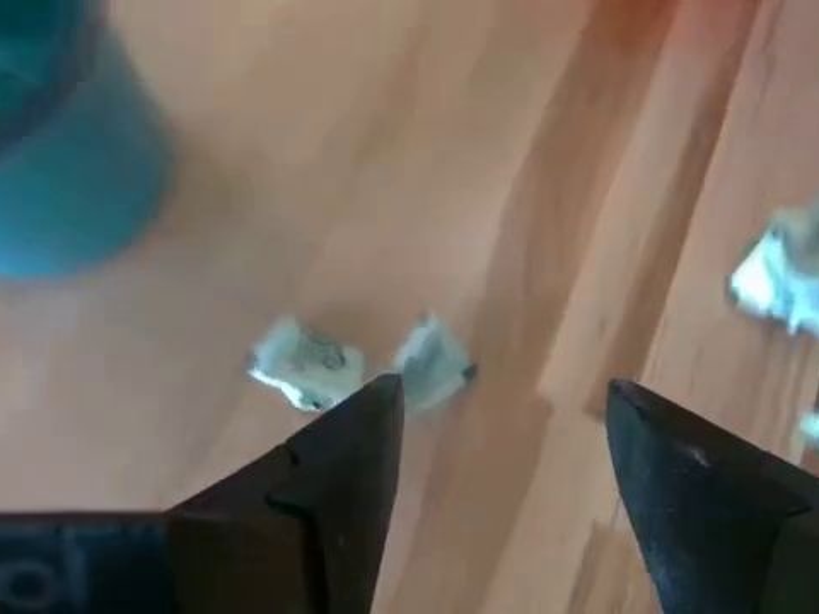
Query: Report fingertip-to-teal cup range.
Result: 13.5 centimetres.
